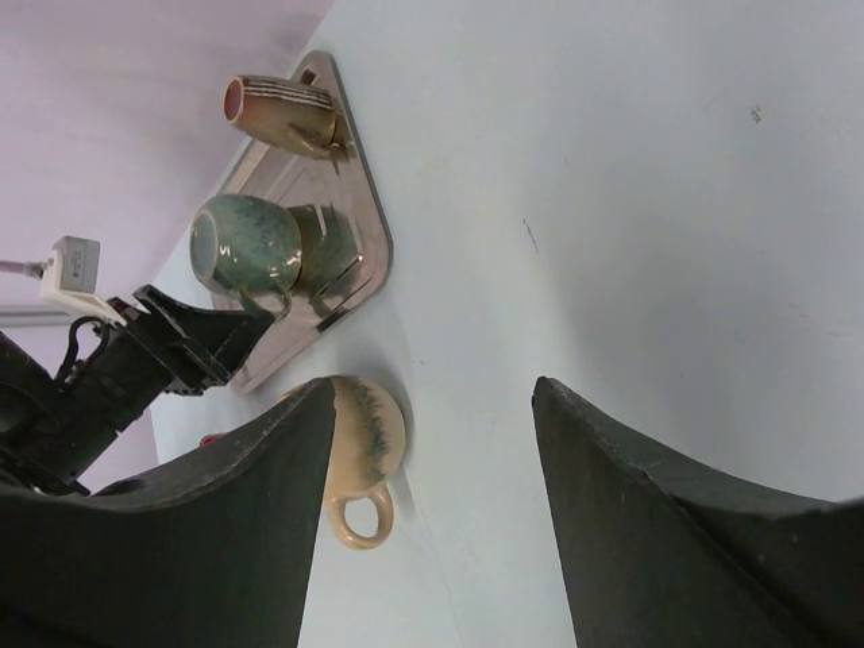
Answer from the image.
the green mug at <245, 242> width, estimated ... 118 mm
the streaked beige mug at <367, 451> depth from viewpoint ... 395 mm
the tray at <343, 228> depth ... 497 mm
